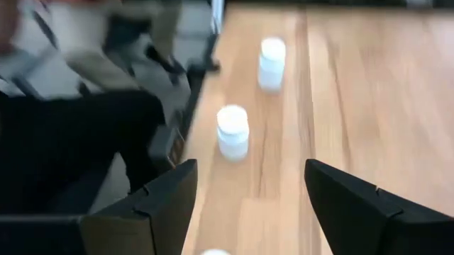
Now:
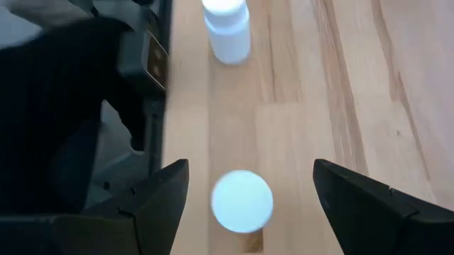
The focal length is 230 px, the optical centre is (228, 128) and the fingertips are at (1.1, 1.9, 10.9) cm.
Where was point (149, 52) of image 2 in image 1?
[173, 143]
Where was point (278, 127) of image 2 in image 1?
[257, 218]
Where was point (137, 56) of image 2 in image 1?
[163, 143]
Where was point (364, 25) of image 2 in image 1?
[334, 145]
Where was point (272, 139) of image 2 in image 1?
[251, 227]
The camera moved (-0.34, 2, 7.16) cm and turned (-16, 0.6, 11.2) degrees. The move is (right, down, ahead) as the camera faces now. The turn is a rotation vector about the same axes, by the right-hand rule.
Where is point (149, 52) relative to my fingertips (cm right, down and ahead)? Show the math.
In image 1: (173, 143)
Lens distortion: small
With the camera's turn undone = (173, 143) rotated by (16, -0.6, -11.2) degrees = (167, 89)
Parallax in y = 89 − 52 = 37 px
Pixels from centre = 89 − 128 = -39 px
Depth = (focal length × move down − pixels from centre × move ahead) ÷ parallax = (230 × 2 − (-39) × 7.16) ÷ 37 = (460 − (-279.24)) ÷ 37 = 739.24 ÷ 37 = 20.0 cm
Right of the camera = (x − centre x) × depth ÷ focal length = (149 − 228) × 20.0 ÷ 230 = -6.9 cm
Down from the camera = (y − centre y) × depth ÷ focal length = (52 − 128) × 20.0 ÷ 230 = -6.6 cm
From the fingertips = (right, down, depth) − fingertips = (-6.9, -6.6, 20.0) − (1.1, 1.9, 10.9) = (-8.0, -8.5, 9.1) cm
Between the fingers? no
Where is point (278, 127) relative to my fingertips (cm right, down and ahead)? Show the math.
In image 1: (257, 218)
Lens distortion: small
With the camera's turn undone = (257, 218) rotated by (16, -0.6, -11.2) degrees = (263, 143)
Parallax in y = 143 − 127 = 16 px
Pixels from centre = 143 − 128 = 15 px
Depth = (focal length × move down − pixels from centre × move ahead) ÷ parallax = (230 × 2 − 15 × 7.16) ÷ 16 = (460 − 107.4) ÷ 16 = 352.6 ÷ 16 = 22.0 cm
Right of the camera = (x − centre x) × depth ÷ focal length = (278 − 228) × 22.0 ÷ 230 = 4.8 cm
Down from the camera = (y − centre y) × depth ÷ focal length = (127 − 128) × 22.0 ÷ 230 = -0.1 cm
From the fingertips = (right, down, depth) − fingertips = (4.8, -0.1, 22.0) − (1.1, 1.9, 10.9) = (3.7, -2.0, 11.1) cm
Between the fingers? no
